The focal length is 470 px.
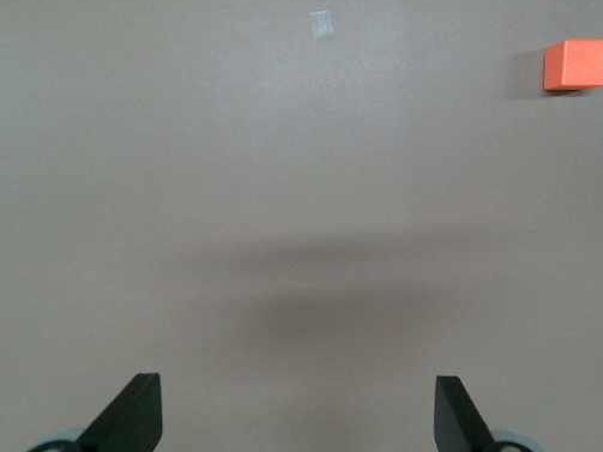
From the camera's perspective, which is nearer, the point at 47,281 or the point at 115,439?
the point at 115,439

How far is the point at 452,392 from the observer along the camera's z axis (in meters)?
0.136

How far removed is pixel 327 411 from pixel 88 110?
0.493 meters

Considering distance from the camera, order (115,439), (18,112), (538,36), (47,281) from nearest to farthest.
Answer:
(115,439)
(538,36)
(18,112)
(47,281)

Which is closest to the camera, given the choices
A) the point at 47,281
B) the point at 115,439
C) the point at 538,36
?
the point at 115,439

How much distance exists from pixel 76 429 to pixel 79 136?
1.301ft

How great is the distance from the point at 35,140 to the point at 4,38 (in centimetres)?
12.4

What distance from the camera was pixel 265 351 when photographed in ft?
2.032

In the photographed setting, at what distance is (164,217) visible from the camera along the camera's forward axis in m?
0.595

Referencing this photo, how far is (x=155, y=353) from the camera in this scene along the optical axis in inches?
24.83

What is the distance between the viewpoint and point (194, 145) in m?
0.575

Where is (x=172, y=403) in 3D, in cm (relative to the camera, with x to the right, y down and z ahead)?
(-17.3, 23.8, 64.3)

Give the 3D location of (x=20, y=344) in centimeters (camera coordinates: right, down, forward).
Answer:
(-37.2, 15.7, 64.2)

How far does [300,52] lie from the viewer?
545 mm

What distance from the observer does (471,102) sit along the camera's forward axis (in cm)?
54.1

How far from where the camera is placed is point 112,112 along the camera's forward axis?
0.575 meters

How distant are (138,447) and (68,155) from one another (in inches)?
20.98

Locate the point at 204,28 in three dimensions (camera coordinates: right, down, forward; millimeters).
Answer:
(-115, -235, 548)

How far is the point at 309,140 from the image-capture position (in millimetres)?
564

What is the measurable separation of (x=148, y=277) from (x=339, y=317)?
252 millimetres

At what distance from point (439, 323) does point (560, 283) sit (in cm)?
16.2

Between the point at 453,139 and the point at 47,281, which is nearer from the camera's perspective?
the point at 453,139

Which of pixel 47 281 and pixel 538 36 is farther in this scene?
pixel 47 281
